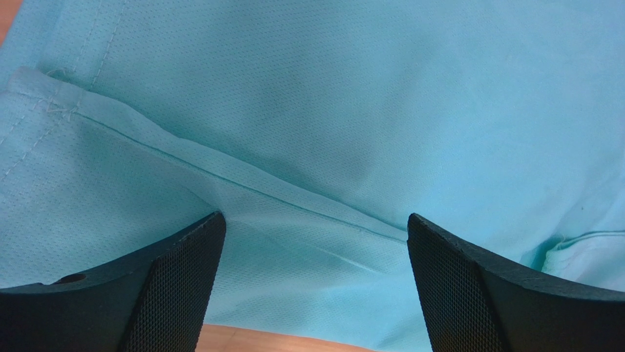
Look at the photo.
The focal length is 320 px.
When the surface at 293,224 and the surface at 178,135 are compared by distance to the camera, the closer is the surface at 178,135.
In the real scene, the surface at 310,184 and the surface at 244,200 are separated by 3.4 centimetres, point to point.
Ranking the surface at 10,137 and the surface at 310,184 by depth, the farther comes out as the surface at 310,184.
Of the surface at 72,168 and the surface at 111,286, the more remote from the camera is the surface at 72,168.
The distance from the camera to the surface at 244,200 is 15.5 centimetres.
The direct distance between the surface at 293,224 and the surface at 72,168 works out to 10.0 centimetres.
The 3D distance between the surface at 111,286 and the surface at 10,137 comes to 8.8 centimetres.
